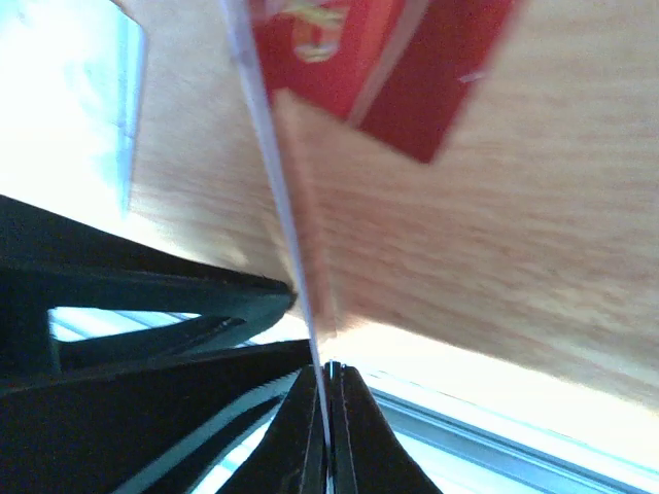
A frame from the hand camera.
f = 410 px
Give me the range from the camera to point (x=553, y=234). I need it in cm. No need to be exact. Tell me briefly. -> Approximately 8 cm.
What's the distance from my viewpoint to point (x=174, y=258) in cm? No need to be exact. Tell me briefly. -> Point (x=174, y=258) sits about 10 cm away.
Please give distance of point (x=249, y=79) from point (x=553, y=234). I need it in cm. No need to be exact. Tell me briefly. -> 7 cm
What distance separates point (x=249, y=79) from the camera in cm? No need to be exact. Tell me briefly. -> Roughly 9 cm.
